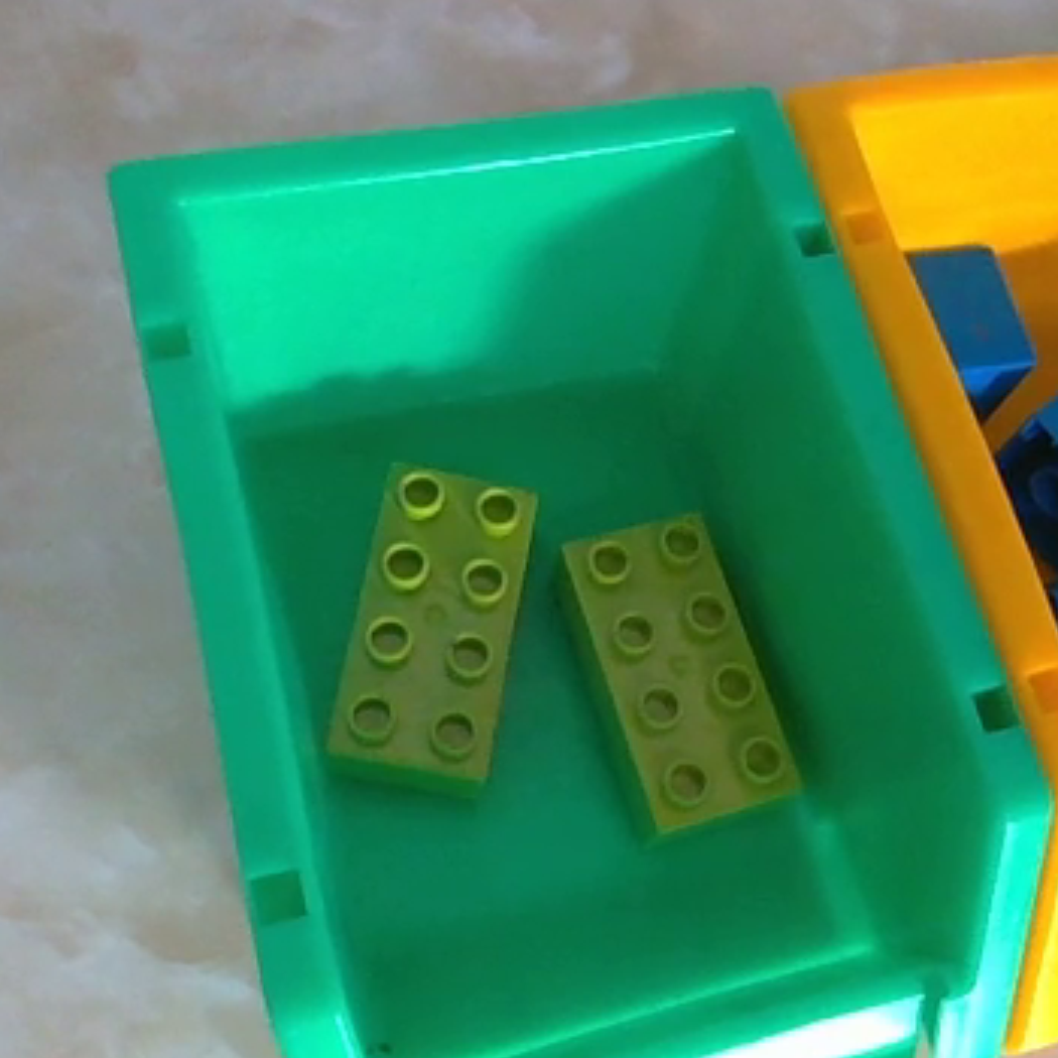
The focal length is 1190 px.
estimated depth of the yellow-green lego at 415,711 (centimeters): 23.2
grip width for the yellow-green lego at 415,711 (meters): 0.030
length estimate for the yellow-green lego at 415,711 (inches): 2.5
